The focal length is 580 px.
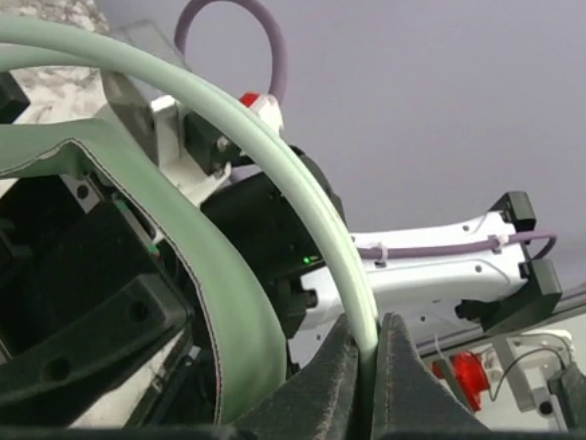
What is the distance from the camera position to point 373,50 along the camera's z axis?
30.62 inches

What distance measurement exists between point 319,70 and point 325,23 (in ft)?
0.204

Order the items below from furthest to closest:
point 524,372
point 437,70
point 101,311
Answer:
point 524,372
point 437,70
point 101,311

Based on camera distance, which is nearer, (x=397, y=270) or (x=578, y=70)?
(x=397, y=270)

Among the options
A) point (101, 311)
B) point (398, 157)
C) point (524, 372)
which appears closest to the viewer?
point (101, 311)

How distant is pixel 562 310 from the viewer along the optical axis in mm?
828

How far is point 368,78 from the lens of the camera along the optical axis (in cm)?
79.7

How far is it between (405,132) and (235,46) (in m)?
0.258

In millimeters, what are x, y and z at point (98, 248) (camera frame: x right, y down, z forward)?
(-73, 12, 242)

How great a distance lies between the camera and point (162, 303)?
0.210 m

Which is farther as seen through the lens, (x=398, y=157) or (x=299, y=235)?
(x=398, y=157)

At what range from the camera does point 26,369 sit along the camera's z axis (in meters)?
0.213

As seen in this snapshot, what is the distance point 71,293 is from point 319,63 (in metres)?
0.619

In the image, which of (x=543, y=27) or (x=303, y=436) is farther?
(x=543, y=27)

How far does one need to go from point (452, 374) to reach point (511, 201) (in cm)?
118.0

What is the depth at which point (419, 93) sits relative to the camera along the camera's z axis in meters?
0.788

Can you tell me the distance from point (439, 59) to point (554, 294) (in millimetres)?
436

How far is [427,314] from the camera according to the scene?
1.751 feet

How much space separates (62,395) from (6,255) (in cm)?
7.0

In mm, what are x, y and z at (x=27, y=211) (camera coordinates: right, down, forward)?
(-109, -3, 268)

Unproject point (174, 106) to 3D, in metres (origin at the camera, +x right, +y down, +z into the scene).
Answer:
(-0.043, -0.043, 0.234)

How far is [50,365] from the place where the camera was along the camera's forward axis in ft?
0.704

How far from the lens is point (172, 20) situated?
828mm
